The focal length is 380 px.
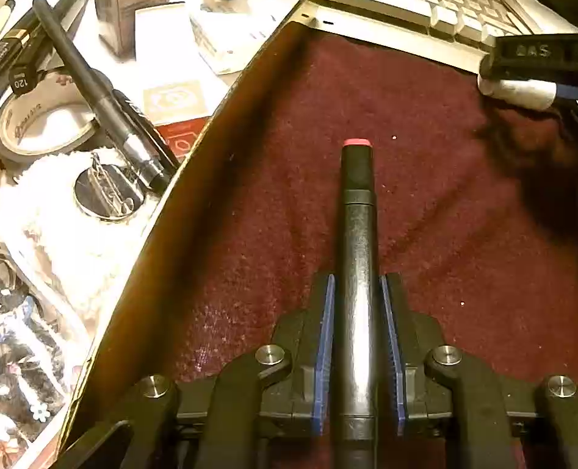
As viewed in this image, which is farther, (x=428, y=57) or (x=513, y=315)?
(x=428, y=57)

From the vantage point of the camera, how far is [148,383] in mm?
81

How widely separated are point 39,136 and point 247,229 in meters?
0.103

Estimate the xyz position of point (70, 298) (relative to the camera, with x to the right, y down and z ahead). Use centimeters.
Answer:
(-6.0, 1.8, 8.9)

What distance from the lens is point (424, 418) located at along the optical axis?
69 millimetres

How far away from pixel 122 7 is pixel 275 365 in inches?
6.72

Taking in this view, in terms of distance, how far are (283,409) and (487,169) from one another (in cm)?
17.1

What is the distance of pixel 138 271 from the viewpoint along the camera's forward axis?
84 mm

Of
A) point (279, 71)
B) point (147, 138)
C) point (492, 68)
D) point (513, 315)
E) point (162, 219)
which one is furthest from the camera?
point (279, 71)

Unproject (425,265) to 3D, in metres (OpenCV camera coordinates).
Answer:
(0.055, 0.013, 0.145)

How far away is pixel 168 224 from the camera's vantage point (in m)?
0.100

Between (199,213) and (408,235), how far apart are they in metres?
0.084

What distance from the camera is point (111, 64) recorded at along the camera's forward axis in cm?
16.6

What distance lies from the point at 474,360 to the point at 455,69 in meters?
0.232

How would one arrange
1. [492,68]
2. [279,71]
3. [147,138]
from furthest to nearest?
[279,71]
[492,68]
[147,138]

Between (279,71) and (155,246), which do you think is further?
(279,71)

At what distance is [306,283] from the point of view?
0.134 m

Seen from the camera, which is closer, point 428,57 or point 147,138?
point 147,138

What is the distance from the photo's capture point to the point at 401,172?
0.171 metres

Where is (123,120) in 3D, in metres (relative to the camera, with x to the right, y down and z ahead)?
(-0.056, -0.036, 0.113)

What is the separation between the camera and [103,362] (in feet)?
0.243

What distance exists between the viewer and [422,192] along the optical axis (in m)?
0.166
